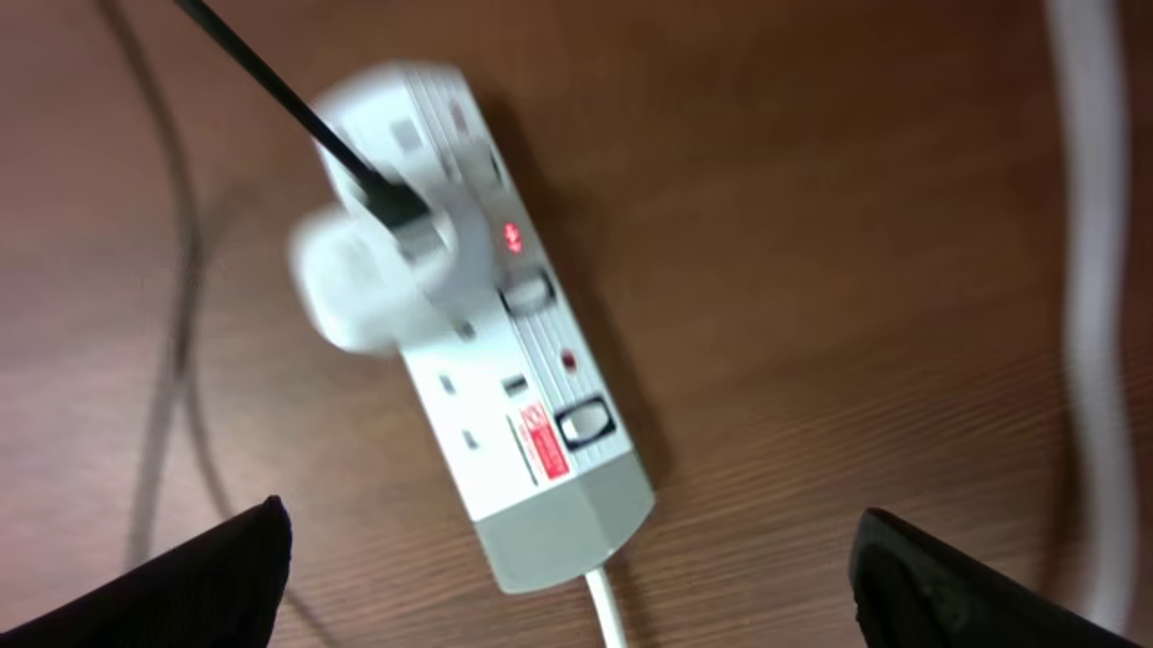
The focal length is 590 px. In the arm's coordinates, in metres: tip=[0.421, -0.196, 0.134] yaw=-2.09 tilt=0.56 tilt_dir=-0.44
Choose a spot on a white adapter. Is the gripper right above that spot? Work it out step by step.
White adapter: pixel (438, 288)
Going straight down, the gripper lands at: (588, 460)
Offset right in the image ≈ -0.048 m
Offset up in the image ≈ 0.058 m
Image right, in the arm's axes = (cos(yaw), sin(yaw)) = (cos(-2.09), sin(-2.09)) = (-0.496, -0.868)
Image up, in the arm's axes = (-sin(yaw), cos(yaw)) = (0.868, -0.496)
Move = offset right × image right + offset up × image up = -0.048 × (-0.496, -0.868) + 0.058 × (0.868, -0.496) = (0.074, 0.013) m
Target = tip + move = (0.421, -0.196) + (0.074, 0.013) = (0.495, -0.183) m
Length of the move = √(0.074² + 0.013²) = 0.075 m
Lined up (within 0.02 m)? 0.075 ≥ 0.02, so no
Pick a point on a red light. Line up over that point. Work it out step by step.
Red light: pixel (514, 242)
Going straight down, the gripper lands at: (588, 460)
Offset right in the image ≈ -0.029 m
Offset up in the image ≈ 0.083 m
Image right, in the arm's axes = (cos(yaw), sin(yaw)) = (cos(-2.09), sin(-2.09)) = (-0.496, -0.868)
Image up, in the arm's axes = (-sin(yaw), cos(yaw)) = (0.868, -0.496)
Move = offset right × image right + offset up × image up = -0.029 × (-0.496, -0.868) + 0.083 × (0.868, -0.496) = (0.086, -0.016) m
Target = tip + move = (0.421, -0.196) + (0.086, -0.016) = (0.507, -0.212) m
Length of the move = √(0.086² + (-0.016)²) = 0.087 m
Lined up before the move (within 0.02 m)? 0.087 ≥ 0.02, so no
